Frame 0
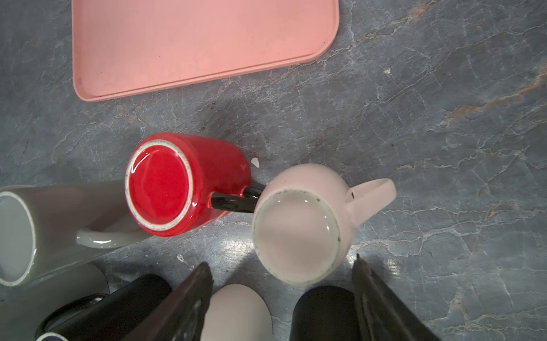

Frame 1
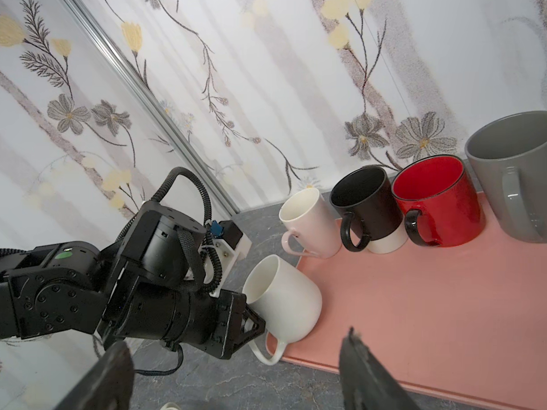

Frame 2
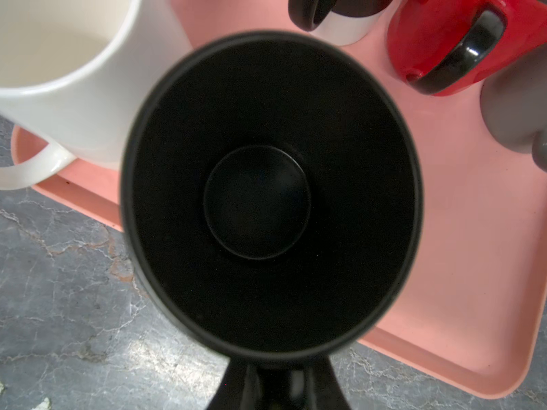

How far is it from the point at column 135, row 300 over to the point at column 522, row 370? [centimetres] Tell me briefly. Close to 27.7 centimetres.
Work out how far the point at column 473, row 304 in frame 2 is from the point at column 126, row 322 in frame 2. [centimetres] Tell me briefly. Close to 25.2 centimetres.
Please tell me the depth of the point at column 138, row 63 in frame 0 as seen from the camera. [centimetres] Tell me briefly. Roughly 26.9 centimetres from the viewpoint.
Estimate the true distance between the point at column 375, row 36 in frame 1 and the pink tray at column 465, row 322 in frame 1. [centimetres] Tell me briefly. Somewhere around 43.3 centimetres.
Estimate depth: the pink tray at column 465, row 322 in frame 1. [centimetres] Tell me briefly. 35.9 centimetres.
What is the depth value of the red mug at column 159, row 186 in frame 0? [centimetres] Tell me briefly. Close to 16.4 centimetres.
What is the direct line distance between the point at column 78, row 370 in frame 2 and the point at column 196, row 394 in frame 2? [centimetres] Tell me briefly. Around 7.6 centimetres, point to point.
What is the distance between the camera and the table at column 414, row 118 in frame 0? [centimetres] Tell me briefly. Roughly 18.6 centimetres from the viewpoint.
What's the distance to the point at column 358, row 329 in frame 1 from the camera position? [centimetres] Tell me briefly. 42.2 centimetres.
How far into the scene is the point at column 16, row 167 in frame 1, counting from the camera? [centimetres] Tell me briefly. 61.5 centimetres.
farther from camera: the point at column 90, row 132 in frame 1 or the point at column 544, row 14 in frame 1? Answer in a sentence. The farther one is the point at column 90, row 132 in frame 1.
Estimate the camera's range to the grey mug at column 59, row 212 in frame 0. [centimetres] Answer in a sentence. It's about 16.9 centimetres away.
